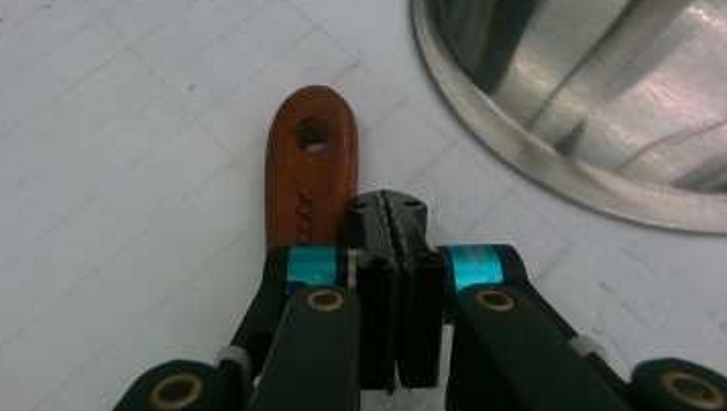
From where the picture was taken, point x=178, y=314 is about 4.3in away.
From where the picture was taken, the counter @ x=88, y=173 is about 4.9in away.
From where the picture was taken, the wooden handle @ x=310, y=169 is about 3.9in away.
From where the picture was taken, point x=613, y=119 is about 4.8in away.
